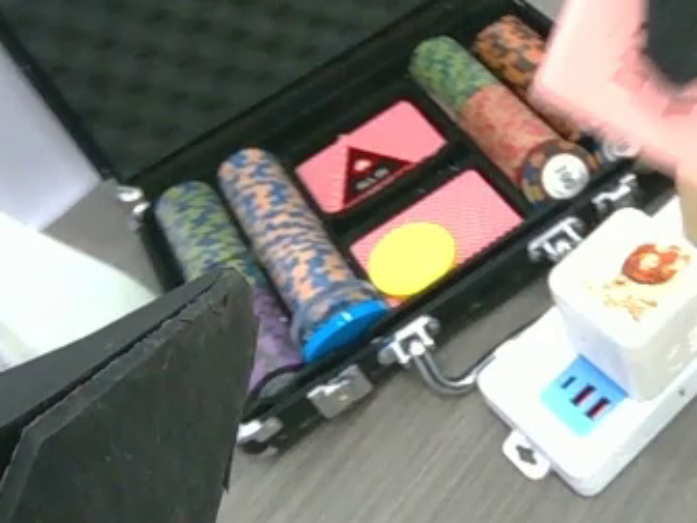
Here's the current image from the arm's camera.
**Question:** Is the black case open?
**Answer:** Yes, it's open

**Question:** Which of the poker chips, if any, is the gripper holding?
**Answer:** None of them

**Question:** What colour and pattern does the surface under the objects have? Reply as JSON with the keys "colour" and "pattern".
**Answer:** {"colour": "grey", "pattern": "wood grain"}

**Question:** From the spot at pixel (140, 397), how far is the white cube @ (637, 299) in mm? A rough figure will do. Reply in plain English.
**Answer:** approx 293 millimetres

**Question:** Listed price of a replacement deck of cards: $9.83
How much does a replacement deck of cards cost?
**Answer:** $9.83

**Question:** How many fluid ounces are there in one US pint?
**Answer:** There are 16 US fluid ounces in one US pint.

